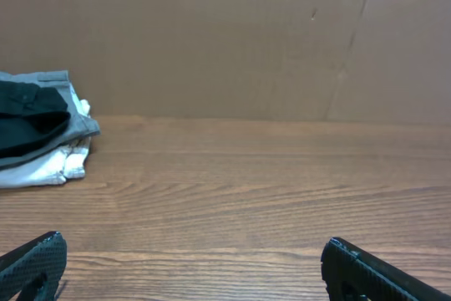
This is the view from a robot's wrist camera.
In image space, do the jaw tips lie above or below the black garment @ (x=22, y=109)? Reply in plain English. In the shot, the jaw tips are below the black garment @ (x=22, y=109).
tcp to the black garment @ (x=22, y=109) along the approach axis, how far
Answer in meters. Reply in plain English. The black garment @ (x=22, y=109): 0.289 meters.
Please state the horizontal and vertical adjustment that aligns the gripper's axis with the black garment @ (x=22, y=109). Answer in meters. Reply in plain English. Move 0.242 meters left and 0.039 meters down.
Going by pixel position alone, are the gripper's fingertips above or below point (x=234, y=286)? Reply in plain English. The gripper's fingertips appear above point (x=234, y=286) in the image.
